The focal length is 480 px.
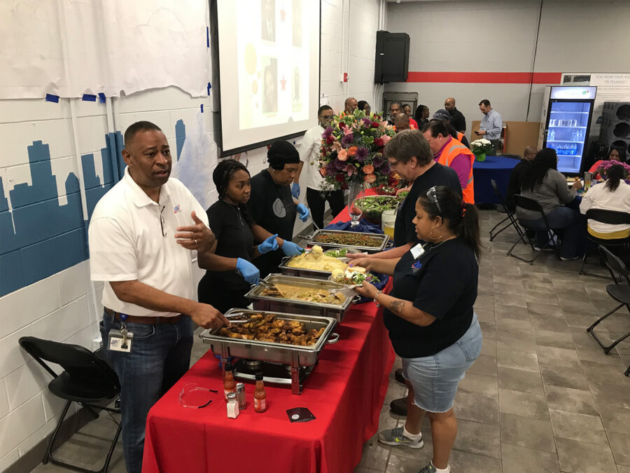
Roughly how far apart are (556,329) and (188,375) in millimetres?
3324

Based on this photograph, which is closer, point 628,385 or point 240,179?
point 240,179

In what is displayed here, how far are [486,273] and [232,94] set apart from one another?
330cm

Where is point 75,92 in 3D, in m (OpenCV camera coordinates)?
(-1.20, -0.72, 2.40)

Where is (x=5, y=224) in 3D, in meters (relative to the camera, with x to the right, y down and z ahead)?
(-1.36, -0.05, 2.09)

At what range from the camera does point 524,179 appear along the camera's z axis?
5.47 meters

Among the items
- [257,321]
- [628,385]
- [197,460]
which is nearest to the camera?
[197,460]

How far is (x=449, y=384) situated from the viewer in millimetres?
2076

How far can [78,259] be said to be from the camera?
2.53m

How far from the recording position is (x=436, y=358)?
79.6 inches

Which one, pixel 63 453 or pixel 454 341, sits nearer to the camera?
pixel 454 341

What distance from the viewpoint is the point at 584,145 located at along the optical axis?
9234mm

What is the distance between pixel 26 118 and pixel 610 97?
33.9ft

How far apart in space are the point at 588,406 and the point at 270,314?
7.47 ft

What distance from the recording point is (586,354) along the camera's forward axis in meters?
3.64

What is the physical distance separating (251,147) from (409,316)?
296cm

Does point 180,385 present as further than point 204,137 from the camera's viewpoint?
No

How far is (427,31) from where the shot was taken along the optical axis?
10250mm

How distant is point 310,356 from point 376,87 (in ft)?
30.4

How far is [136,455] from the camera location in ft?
6.47

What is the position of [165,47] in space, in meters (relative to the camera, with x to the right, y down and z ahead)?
(-0.97, -1.23, 3.10)

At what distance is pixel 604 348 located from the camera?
3.67 metres

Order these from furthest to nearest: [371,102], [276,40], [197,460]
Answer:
[371,102] → [276,40] → [197,460]
